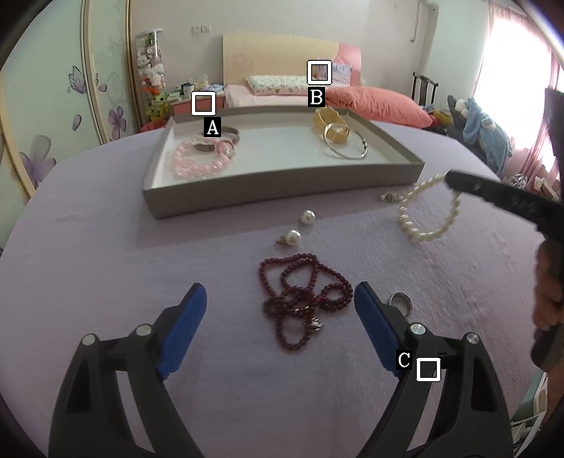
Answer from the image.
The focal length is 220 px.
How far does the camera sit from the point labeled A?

151.4 cm

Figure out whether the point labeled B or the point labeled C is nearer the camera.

The point labeled C

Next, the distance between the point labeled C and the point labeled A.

197.1 cm

